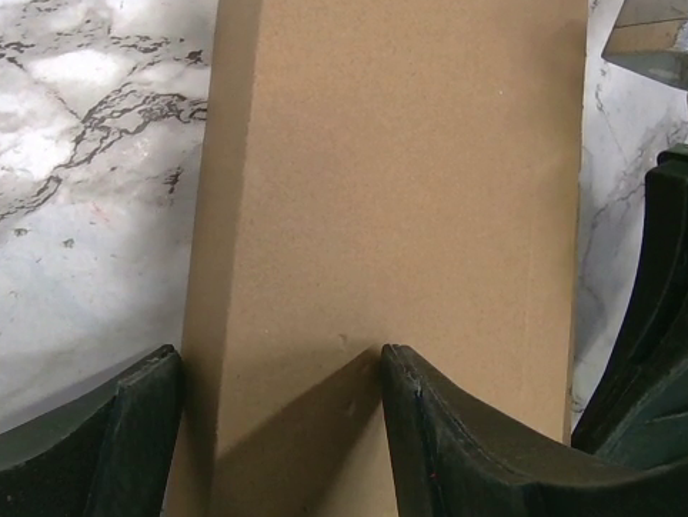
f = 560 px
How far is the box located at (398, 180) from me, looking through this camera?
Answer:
15.3 centimeters
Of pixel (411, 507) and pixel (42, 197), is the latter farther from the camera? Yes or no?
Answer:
yes
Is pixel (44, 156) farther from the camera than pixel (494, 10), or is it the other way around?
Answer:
pixel (494, 10)
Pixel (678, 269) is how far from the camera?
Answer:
20.1 centimeters
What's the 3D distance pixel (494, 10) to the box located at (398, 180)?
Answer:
6.7 centimeters
